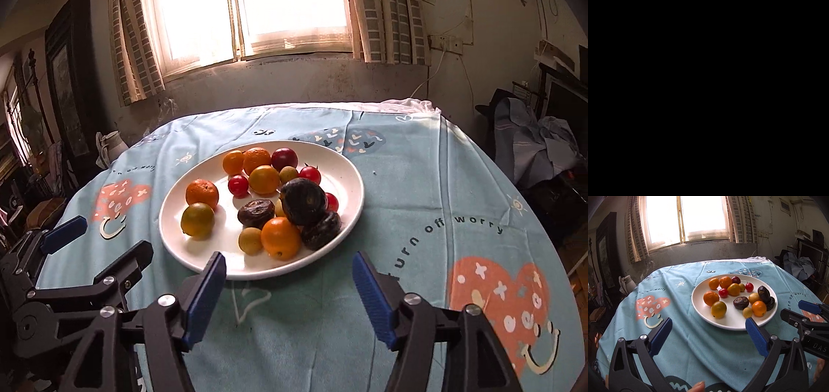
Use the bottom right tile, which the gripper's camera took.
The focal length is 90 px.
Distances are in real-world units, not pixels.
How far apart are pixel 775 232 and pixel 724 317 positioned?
1412 millimetres

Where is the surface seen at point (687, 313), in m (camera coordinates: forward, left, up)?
(0.231, 0.056, -0.057)

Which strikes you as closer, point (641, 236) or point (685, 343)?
point (685, 343)

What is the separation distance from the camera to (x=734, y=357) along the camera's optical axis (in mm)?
140

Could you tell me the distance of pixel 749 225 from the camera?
71.9 cm

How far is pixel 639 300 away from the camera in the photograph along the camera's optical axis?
0.975 ft

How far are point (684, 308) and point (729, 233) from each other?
39.96 inches

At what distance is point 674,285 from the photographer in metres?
0.381

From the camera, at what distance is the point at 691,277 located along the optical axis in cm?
42.4

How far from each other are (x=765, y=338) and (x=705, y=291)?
25.8 centimetres

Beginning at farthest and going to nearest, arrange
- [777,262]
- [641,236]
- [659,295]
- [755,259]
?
[777,262], [641,236], [755,259], [659,295]

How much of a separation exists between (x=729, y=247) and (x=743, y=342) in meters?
1.065

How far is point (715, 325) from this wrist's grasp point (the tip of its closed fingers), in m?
0.057

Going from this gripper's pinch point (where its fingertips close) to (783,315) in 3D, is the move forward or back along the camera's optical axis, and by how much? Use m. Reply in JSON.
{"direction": "back", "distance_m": 0.029}

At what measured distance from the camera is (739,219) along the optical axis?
654 mm

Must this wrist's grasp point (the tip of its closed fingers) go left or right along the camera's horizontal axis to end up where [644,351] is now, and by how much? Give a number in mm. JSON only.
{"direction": "left", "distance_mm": 47}

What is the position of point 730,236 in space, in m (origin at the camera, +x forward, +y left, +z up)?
(0.846, -0.240, 0.590)

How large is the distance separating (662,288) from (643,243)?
2.910 feet

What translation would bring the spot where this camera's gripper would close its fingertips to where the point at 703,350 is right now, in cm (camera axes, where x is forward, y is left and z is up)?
(2.8, 1.0, -8.3)

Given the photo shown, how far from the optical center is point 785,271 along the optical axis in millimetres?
417

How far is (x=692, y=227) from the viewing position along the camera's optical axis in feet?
2.845

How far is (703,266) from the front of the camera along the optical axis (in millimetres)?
559

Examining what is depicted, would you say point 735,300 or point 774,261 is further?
point 774,261

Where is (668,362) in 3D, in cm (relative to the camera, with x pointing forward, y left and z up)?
(13.6, 8.2, -14.6)

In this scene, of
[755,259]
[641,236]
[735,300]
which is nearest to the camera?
[735,300]

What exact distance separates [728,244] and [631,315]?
1110 mm

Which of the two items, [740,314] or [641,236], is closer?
[740,314]
